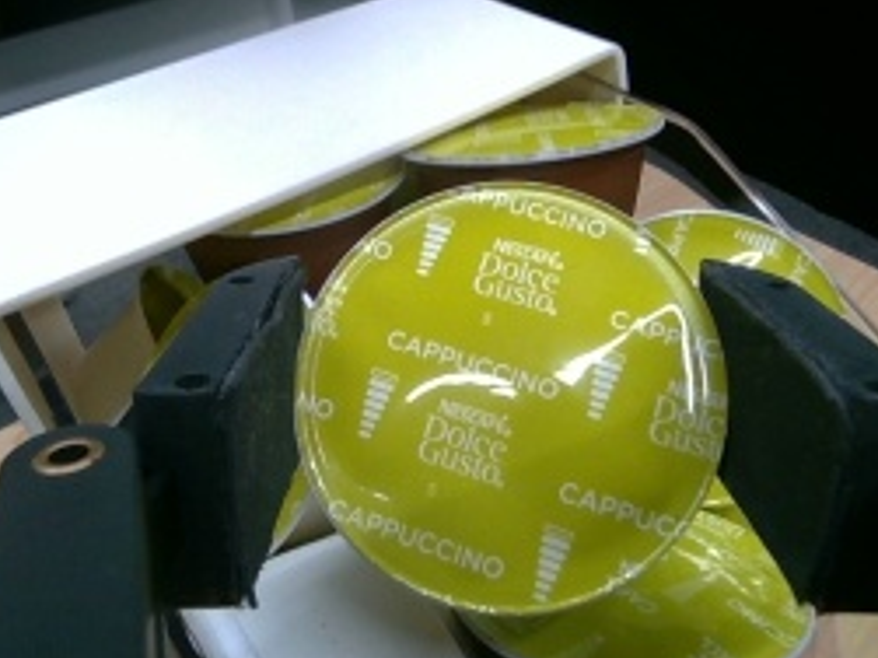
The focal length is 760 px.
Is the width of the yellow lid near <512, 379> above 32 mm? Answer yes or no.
yes

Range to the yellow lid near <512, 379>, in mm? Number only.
87

